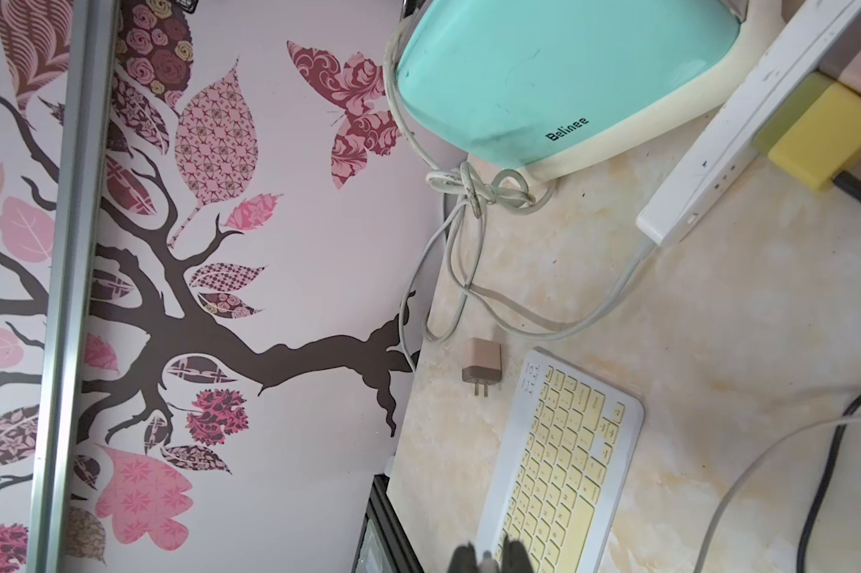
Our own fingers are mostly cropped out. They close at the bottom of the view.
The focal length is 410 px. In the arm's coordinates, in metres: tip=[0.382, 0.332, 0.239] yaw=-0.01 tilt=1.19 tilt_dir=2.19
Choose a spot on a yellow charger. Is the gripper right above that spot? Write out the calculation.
Yellow charger: pixel (824, 128)
Spot straight below the gripper: (842, 542)
Gap right in the picture ≈ 0.055 m, ignoring height (the point only appears left of the landing spot because of the viewpoint)
Gap up in the picture ≈ 0.190 m
Picture right, in the arm's axes = (cos(yaw), sin(yaw)) = (cos(-0.01), sin(-0.01)) = (1.000, -0.010)
Picture up, in the arm's axes = (-sin(yaw), cos(yaw)) = (0.010, 1.000)
Move = gap right · picture right + gap up · picture up = 0.055 · (1.000, -0.010) + 0.190 · (0.010, 1.000) = (0.057, 0.189) m
Target = tip + move = (0.382, 0.332) + (0.057, 0.189) = (0.439, 0.521) m
Distance to move = √(0.057² + 0.189²) = 0.197 m
Lined up (within 0.02 m)? 0.197 ≥ 0.02, so no
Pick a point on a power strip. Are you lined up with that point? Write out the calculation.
Power strip: pixel (719, 156)
Spot straight below the gripper: (842, 542)
Gap right in the picture ≈ 0.008 m, ignoring height (the point only appears left of the landing spot because of the viewpoint)
Gap up in the picture ≈ 0.203 m
Picture right, in the arm's axes = (cos(yaw), sin(yaw)) = (cos(-0.01), sin(-0.01)) = (1.000, -0.010)
Picture up, in the arm's axes = (-sin(yaw), cos(yaw)) = (0.010, 1.000)
Move = gap right · picture right + gap up · picture up = 0.008 · (1.000, -0.010) + 0.203 · (0.010, 1.000) = (0.010, 0.203) m
Target = tip + move = (0.382, 0.332) + (0.010, 0.203) = (0.392, 0.535) m
Distance to move = √(0.010² + 0.203²) = 0.203 m
Lined up (within 0.02 m)? 0.203 ≥ 0.02, so no
